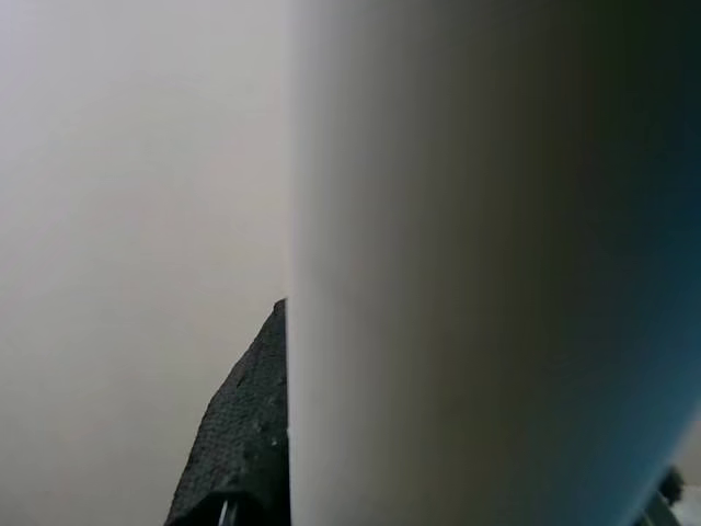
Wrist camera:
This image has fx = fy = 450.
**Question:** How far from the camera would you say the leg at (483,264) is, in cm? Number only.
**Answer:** 5.1

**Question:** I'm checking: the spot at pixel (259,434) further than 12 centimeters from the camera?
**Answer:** No

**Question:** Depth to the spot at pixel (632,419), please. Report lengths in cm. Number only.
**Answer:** 6.1

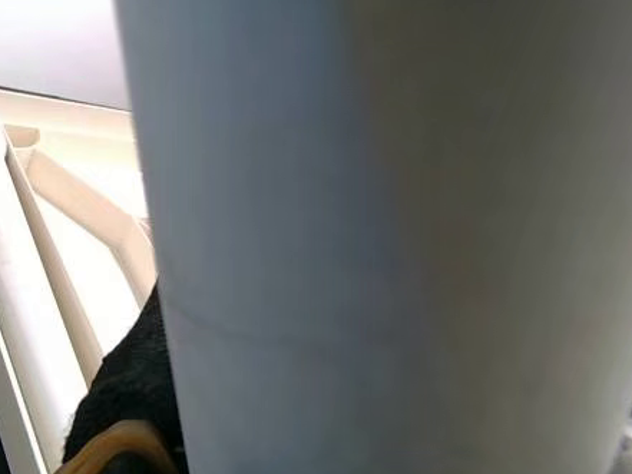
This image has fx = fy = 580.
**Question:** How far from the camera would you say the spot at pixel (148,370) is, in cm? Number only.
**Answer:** 7.1

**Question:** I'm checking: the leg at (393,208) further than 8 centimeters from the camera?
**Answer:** No

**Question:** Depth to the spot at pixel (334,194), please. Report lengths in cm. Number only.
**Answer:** 4.8

